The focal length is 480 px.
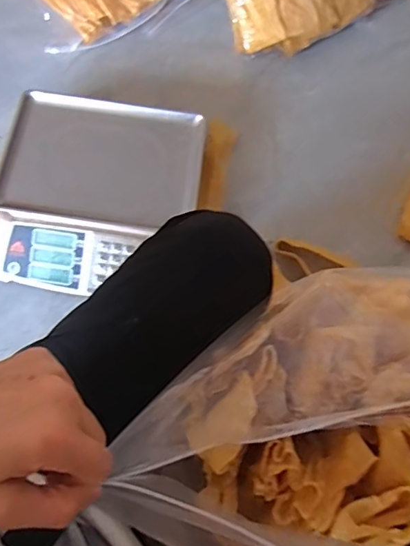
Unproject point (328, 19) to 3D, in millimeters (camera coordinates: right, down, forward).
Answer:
(261, -538, 986)

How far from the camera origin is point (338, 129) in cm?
99.7

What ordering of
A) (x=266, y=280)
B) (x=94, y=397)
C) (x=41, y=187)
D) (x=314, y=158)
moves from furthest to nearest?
(x=314, y=158) → (x=41, y=187) → (x=266, y=280) → (x=94, y=397)

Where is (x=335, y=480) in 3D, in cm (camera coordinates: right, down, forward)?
(9.9, 15.6, 39.5)

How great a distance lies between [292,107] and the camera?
1.000 m

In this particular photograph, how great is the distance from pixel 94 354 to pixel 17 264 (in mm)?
465

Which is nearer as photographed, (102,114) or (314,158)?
(102,114)

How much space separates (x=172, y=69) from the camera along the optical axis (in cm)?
100.3

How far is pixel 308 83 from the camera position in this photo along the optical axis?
3.346ft

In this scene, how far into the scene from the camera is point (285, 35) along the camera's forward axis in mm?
969

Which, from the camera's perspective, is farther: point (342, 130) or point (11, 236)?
point (342, 130)

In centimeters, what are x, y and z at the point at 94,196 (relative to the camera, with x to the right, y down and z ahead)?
(-18.5, -13.0, 79.0)

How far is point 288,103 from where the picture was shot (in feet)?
3.285

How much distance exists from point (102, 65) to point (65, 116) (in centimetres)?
24.2

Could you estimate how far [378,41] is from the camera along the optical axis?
1105mm

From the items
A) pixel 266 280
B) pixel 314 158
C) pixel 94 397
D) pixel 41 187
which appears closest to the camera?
pixel 94 397

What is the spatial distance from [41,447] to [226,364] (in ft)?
0.654

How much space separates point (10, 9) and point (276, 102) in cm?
61.6

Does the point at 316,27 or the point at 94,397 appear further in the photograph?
the point at 316,27

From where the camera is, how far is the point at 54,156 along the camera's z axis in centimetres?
79.7

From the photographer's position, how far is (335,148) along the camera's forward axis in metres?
0.982

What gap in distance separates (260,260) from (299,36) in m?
0.751

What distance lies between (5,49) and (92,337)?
2.719 feet
